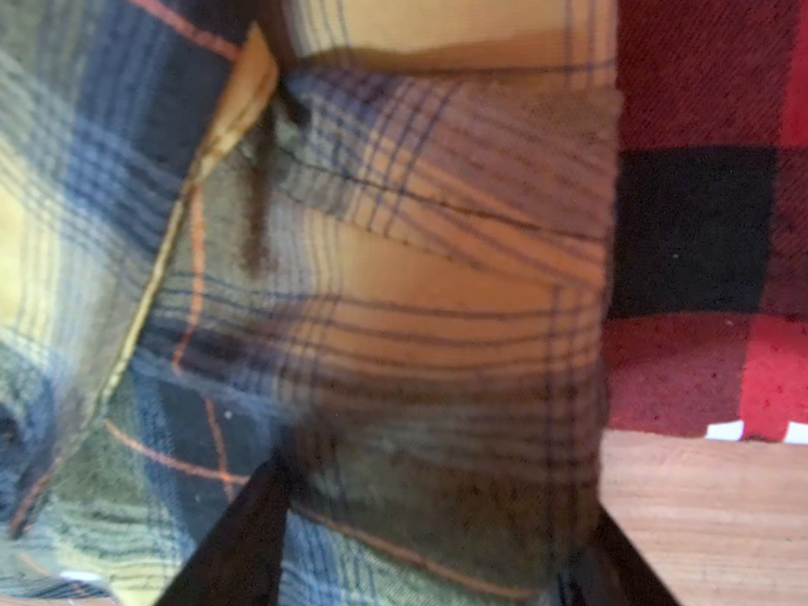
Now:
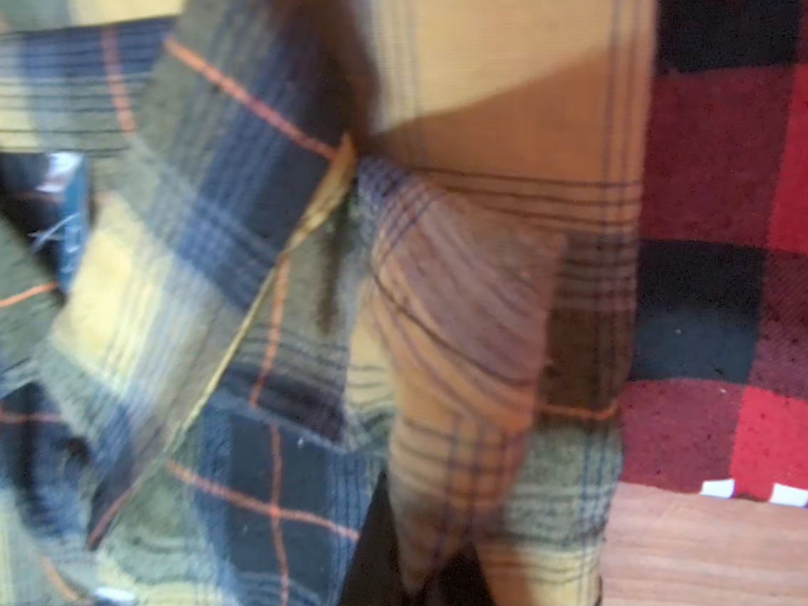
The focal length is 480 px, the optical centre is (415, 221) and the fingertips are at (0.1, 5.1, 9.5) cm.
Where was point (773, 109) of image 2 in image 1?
out of view
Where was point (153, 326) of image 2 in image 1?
[60, 284]
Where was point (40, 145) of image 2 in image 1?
out of view
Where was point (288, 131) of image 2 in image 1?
[173, 23]
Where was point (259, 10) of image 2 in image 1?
out of view
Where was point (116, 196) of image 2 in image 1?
out of view
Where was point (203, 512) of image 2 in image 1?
[154, 483]
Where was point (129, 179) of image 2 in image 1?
[2, 104]
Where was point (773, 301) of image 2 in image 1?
[787, 209]
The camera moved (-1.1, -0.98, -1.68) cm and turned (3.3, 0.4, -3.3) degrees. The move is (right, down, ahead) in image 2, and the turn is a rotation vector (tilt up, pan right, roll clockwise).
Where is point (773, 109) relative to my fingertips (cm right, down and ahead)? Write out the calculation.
Match in image 1: out of view, so can't triangulate
Depth by eye ≈ 10.1 cm
Right of the camera ≈ 7.6 cm
Down from the camera ≈ -2.2 cm
Offset = (right, down, depth) - fingertips = (7.6, -2.2, 10.1) - (0.1, 5.1, 9.5) = (7.5, -7.3, 0.6) cm
Between the fingers? no
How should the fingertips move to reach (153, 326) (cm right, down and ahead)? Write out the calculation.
Match in image 1: (60, 284)
Lens distortion: small
Without the rotation = (60, 284) rotated by (-3.3, -0.4, 3.3) degrees = (48, 292)
Disparity in x = 48 - 153 = -105 px
Pixels from centre = 48 - 415 = -367 px
Depth = (focal length * move right - pixels from centre * move ahead) / disparity = (480 * (-1.1) - (-367) * (-1.68)) / (-105) = (-528 - 616.56) / (-105) = -1144.56 / (-105) = 10.9 cm
Right of the camera ≈ -6.0 cm
Down from the camera ≈ 2.2 cm
Offset = (right, down, depth) - fingertips = (-6.0, 2.2, 10.9) - (0.1, 5.1, 9.5) = (-6.1, -2.9, 1.4) cm
Between the fingers? no
